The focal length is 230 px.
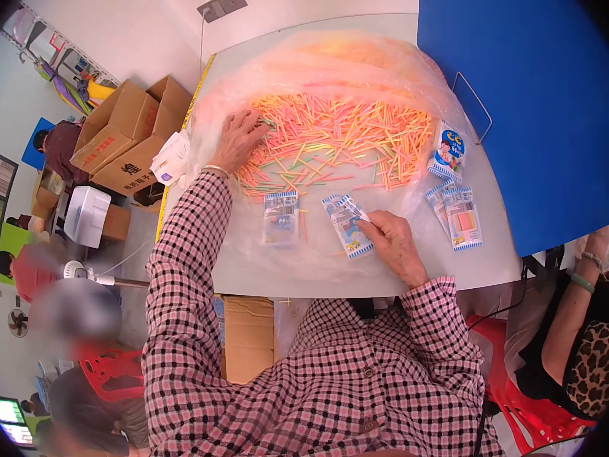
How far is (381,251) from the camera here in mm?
314

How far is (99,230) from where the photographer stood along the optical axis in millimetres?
1161

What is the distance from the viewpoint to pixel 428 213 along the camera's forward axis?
0.355 metres

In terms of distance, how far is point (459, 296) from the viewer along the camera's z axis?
31.67 inches

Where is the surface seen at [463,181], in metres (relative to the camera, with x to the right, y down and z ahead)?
(0.283, -0.082, 0.339)

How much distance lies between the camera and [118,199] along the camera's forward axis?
4.649 ft

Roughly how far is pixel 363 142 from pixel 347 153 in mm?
38

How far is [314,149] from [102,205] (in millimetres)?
1594

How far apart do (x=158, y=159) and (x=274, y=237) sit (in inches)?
13.94

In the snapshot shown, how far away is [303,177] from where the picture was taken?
44.4 centimetres

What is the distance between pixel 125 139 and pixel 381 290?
0.892 metres

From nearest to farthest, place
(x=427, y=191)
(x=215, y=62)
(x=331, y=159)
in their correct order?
1. (x=427, y=191)
2. (x=331, y=159)
3. (x=215, y=62)

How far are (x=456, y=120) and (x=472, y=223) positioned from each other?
175 millimetres

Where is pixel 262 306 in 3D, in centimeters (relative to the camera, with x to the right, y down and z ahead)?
(-10.1, 19.1, 54.1)

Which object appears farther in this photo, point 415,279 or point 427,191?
point 427,191

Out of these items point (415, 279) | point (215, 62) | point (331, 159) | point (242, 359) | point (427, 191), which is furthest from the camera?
point (215, 62)

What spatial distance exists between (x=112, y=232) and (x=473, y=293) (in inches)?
87.18

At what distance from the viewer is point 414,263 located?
0.294m

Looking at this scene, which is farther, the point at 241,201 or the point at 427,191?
the point at 241,201

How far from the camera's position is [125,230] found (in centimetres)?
144.1

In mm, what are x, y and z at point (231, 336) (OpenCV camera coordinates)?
(-180, 269, 519)

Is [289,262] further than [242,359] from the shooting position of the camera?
No

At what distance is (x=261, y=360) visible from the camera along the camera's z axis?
0.506 meters
